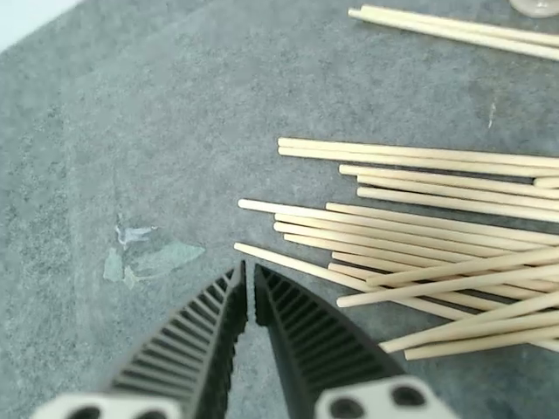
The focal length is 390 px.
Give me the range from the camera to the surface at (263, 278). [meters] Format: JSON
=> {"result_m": 0.124}
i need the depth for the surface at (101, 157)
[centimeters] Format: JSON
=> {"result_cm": 31.8}
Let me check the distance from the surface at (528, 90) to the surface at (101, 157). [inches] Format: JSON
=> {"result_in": 11.8}
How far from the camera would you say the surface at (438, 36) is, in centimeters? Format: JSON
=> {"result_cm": 25.2}
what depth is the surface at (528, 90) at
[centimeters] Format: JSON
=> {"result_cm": 22.4}
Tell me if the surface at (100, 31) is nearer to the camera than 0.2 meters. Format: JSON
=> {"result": false}
